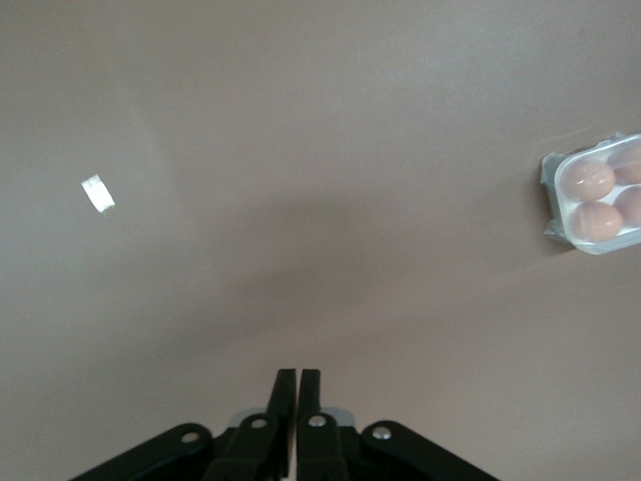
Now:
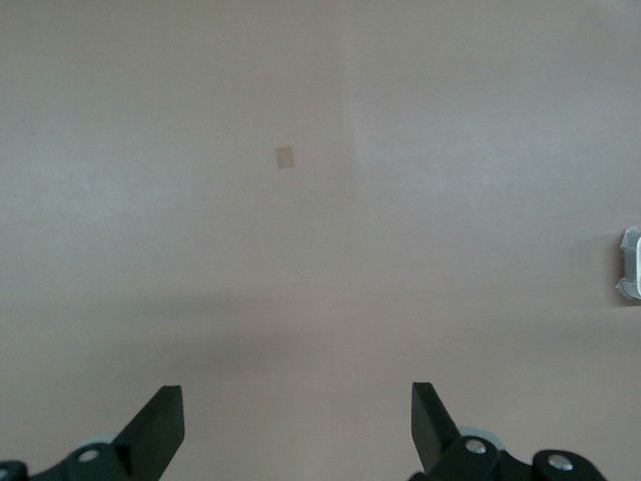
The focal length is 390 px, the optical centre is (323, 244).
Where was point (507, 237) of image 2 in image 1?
[393, 212]
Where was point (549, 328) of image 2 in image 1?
[474, 302]
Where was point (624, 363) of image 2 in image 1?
[576, 317]
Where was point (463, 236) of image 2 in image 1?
[338, 226]
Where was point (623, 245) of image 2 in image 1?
[542, 180]
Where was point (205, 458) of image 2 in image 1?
out of view
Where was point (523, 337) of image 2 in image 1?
[446, 319]
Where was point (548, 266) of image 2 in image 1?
[454, 231]
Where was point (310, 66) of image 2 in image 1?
[82, 74]
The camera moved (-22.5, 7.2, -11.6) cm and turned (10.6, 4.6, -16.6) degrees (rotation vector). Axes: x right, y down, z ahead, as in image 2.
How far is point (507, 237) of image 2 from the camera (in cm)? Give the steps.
Same point in image 1: (393, 212)
Lens distortion: small
Without the rotation = (393, 212) rotated by (-10.6, -4.6, 16.6) degrees = (358, 300)
Parallax in x = 358 − 507 = -149 px
Pixels from centre = 358 − 323 = 35 px
Depth = (focal length × move right − pixels from centre × move ahead) ÷ parallax = (390 × (-22.5) − 35 × (-11.6)) ÷ (-149) = (-8775 − (-406)) ÷ (-149) = -8369 ÷ (-149) = 56.2 cm
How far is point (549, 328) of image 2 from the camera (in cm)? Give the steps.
Same point in image 1: (474, 302)
Lens distortion: small
Without the rotation = (474, 302) rotated by (-10.6, -4.6, 16.6) degrees = (413, 414)
Parallax in x = 413 − 549 = -136 px
Pixels from centre = 413 − 323 = 90 px
Depth = (focal length × move right − pixels from centre × move ahead) ÷ parallax = (390 × (-22.5) − 90 × (-11.6)) ÷ (-136) = (-8775 − (-1044)) ÷ (-136) = -7731 ÷ (-136) = 56.8 cm
